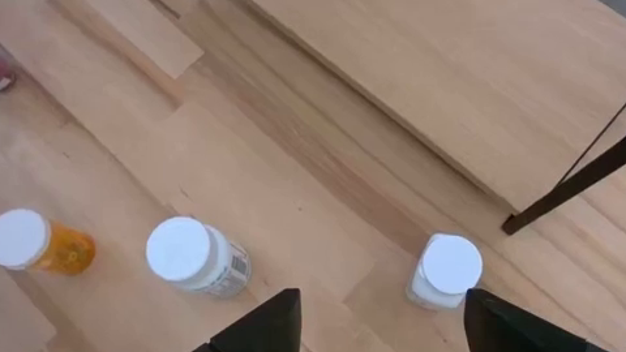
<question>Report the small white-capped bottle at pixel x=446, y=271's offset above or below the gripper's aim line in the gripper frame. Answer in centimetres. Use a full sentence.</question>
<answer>The TCP, moving up or down in the gripper frame to center on the small white-capped bottle at pixel x=446, y=271, needs to go 6.6 centimeters down.</answer>
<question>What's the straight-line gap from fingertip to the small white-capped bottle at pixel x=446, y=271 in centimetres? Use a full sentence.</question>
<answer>The gap from the gripper tips to the small white-capped bottle at pixel x=446, y=271 is around 17.6 centimeters.</answer>
